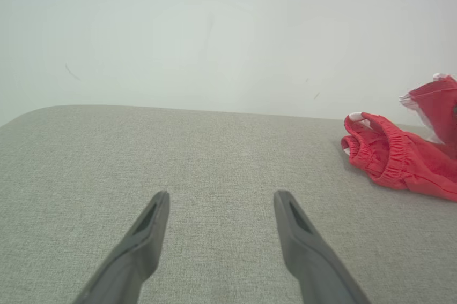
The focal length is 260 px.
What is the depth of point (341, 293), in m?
0.064
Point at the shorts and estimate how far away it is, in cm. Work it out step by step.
Position in the image: (437, 165)
Endpoints: (429, 195), (453, 78)
Apparent span = √((453 − 429)² + (195 − 78)²) = 119 px
Real span ≈ 13.6 cm
Depth = focal length × real span / apparent span = 260 × 13.6 / 119 = 29.7 cm
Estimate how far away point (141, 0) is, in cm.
51.8
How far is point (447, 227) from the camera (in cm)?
26.4
